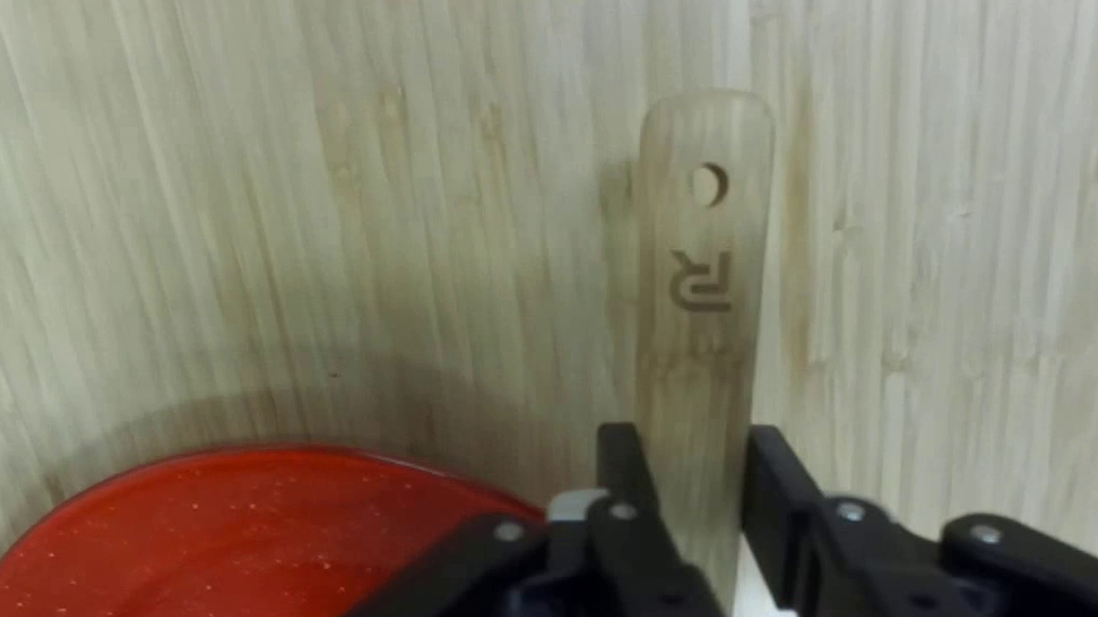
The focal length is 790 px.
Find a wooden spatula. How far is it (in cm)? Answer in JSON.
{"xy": [705, 175], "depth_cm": 14.5}
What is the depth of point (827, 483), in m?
0.231
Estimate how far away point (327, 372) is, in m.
0.232
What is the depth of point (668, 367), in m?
0.154
